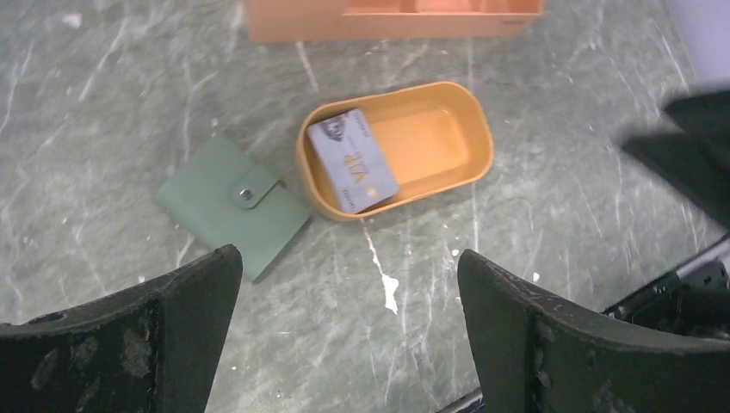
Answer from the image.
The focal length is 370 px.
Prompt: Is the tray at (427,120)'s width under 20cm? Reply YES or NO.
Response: YES

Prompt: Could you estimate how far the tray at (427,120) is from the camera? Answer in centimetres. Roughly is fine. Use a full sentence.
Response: The range from the camera to the tray at (427,120) is 39cm.

